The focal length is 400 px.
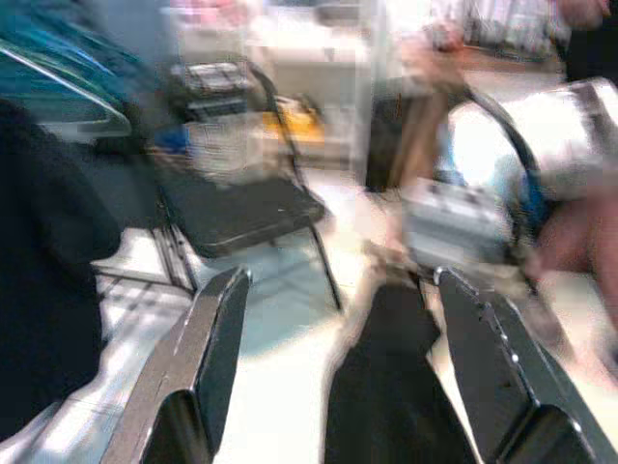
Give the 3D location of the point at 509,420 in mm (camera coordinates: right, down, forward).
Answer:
(36, 34, 70)

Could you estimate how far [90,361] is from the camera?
721 mm

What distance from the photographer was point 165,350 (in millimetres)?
73

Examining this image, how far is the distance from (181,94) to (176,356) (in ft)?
3.263

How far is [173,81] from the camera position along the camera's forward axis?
0.958 metres

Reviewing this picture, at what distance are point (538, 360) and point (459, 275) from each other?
0.032 m

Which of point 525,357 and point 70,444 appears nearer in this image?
point 525,357

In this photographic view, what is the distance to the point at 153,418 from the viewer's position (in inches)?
2.41

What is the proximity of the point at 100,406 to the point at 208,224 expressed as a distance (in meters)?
0.514

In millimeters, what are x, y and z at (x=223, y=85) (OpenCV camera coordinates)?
(-224, -373, 1001)

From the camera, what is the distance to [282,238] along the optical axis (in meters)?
0.927

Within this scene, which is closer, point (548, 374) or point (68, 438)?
point (548, 374)

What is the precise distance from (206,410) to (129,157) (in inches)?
36.71

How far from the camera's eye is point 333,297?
3.809 feet

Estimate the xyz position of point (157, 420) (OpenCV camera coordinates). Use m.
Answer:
(-0.024, 0.030, 0.062)

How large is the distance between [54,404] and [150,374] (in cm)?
82.1

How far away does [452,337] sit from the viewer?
0.098 m

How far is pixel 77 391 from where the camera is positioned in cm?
72.5

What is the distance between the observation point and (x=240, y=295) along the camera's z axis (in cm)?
9.8

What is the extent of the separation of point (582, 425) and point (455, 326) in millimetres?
37

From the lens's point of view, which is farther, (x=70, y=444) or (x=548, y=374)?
(x=70, y=444)
